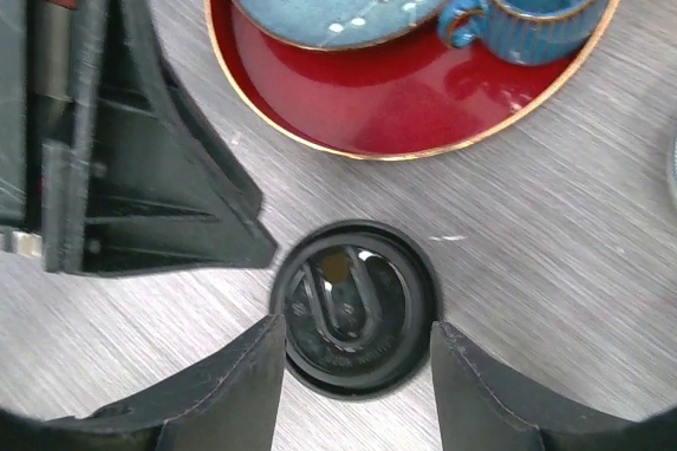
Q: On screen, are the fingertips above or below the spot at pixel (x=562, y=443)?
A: above
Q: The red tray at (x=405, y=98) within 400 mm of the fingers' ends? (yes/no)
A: yes
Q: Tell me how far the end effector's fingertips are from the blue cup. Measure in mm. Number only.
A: 224
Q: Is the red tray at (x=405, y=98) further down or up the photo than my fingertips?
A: up
